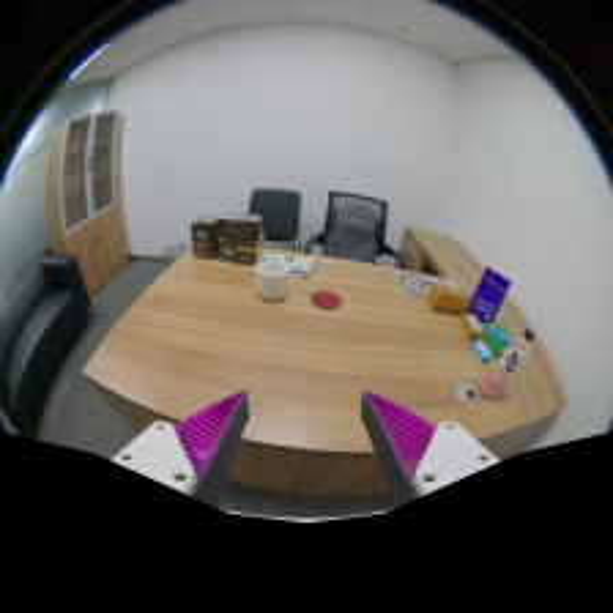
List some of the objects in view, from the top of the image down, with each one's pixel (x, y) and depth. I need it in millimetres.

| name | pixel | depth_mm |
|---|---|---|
| black office chair | [280, 209] | 1657 |
| black office chair | [354, 223] | 1437 |
| dark brown box | [231, 225] | 748 |
| dark brown box | [206, 228] | 763 |
| dark brown box | [247, 253] | 801 |
| green packet | [296, 266] | 856 |
| white cup | [272, 277] | 621 |
| purple box | [491, 291] | 665 |
| red round coaster | [324, 299] | 716 |
| orange box | [450, 299] | 700 |
| green packet | [496, 337] | 602 |

